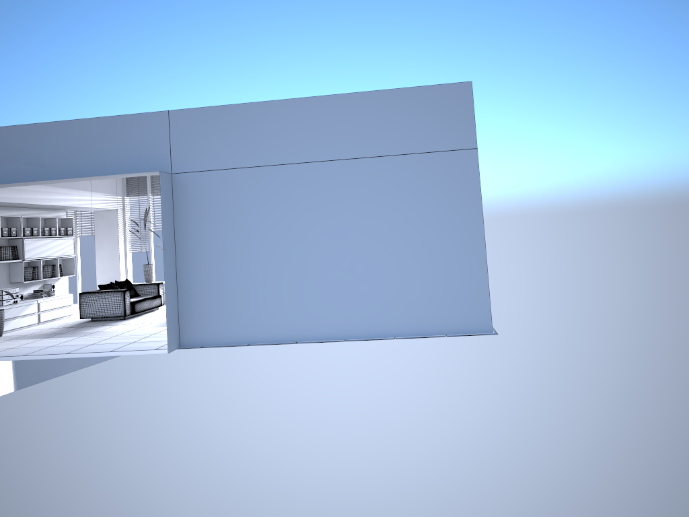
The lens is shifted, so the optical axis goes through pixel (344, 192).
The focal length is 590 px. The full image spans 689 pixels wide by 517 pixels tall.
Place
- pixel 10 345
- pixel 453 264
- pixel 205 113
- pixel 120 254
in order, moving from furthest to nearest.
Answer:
pixel 120 254 → pixel 10 345 → pixel 205 113 → pixel 453 264

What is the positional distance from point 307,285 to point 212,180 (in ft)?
5.96

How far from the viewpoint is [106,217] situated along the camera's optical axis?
14.0m

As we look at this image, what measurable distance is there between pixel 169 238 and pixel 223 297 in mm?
1004

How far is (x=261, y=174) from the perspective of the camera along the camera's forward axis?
7540mm

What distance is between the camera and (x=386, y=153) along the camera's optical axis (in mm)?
7357

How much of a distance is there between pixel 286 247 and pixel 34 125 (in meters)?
3.82

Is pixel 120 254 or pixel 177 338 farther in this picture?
pixel 120 254

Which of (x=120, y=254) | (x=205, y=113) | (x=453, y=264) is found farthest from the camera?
(x=120, y=254)

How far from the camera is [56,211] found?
12.6m

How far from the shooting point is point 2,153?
801 centimetres

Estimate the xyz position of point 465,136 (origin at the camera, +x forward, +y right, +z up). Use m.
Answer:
(7.25, 1.48, 0.68)

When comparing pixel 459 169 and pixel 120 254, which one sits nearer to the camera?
pixel 459 169

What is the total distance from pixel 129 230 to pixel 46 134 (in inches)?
256

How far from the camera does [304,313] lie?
24.2 feet

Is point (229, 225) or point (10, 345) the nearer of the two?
point (229, 225)

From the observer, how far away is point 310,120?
24.6 feet

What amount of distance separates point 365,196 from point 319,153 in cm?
79

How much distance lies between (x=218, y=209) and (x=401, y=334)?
2.79 meters

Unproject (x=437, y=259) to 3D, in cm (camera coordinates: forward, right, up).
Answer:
(720, 113, -81)

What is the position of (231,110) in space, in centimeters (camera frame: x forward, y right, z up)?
(764, -145, 105)

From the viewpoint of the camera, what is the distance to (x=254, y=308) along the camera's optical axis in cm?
745

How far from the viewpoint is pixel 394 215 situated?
7.30 meters
